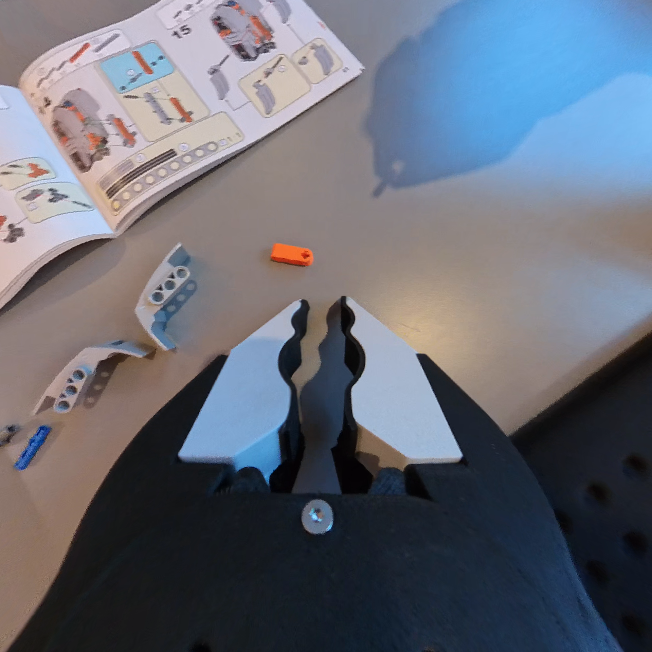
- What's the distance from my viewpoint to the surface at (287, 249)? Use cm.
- About 15.4 centimetres.
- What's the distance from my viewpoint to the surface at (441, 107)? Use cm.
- About 16.9 centimetres.
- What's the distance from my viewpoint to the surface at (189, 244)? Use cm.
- About 16.3 centimetres.
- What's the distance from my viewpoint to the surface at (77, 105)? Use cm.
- About 16.6 centimetres.
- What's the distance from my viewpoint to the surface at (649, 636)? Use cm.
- About 11.2 centimetres.
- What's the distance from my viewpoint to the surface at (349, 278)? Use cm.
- About 15.7 centimetres.
